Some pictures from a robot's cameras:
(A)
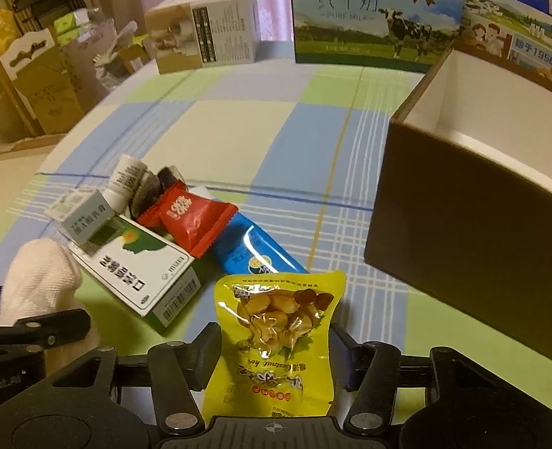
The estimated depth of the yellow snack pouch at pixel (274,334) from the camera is 14.6 centimeters.
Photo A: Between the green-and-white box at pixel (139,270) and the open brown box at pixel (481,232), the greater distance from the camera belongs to the green-and-white box.
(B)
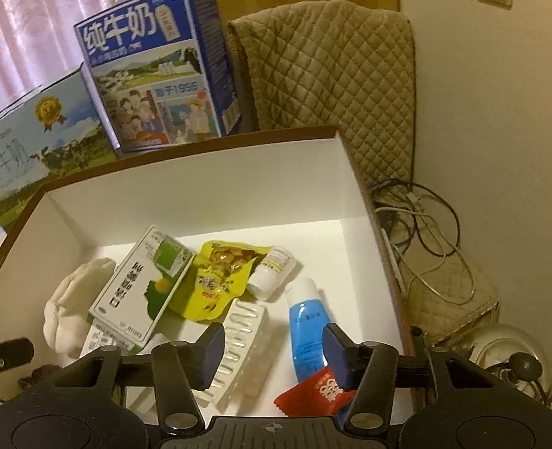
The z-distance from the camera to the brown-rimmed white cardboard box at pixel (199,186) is 31.5 centimeters.
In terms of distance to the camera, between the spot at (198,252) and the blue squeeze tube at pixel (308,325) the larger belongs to the spot at (198,252).
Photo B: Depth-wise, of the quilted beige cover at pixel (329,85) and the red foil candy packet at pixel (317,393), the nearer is the red foil candy packet.
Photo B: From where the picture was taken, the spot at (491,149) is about 53.3 centimeters away.
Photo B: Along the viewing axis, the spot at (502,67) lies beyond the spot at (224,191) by 10.3 centimeters.
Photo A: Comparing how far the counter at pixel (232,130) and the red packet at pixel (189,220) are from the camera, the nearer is the red packet.
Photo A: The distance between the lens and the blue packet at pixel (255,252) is 23.4 centimeters.
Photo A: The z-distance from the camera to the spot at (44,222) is 29.5 centimeters.
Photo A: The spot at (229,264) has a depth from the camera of 23.0 centimeters.
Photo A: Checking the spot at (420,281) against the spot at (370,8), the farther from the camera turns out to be the spot at (370,8).
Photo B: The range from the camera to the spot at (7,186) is 40.5 centimeters.
